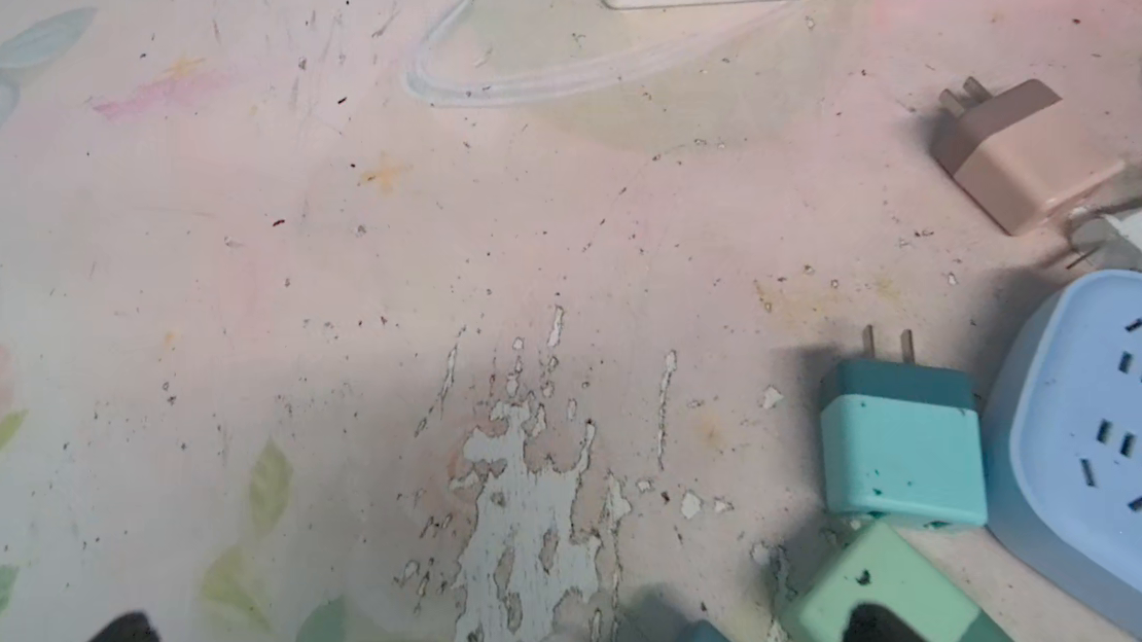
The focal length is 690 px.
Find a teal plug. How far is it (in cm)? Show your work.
Position in the image: (901, 423)
Edges: (903, 333), (903, 526)
Apparent size = 526 - 333 = 193 px
Physical size ~ 6.4 cm
Distance from the camera = focal length * physical size / apparent size = 690 * 6.4 / 193 = 22.9 cm
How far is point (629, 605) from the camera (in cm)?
22.3
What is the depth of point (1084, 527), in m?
0.194
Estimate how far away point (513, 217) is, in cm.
29.7
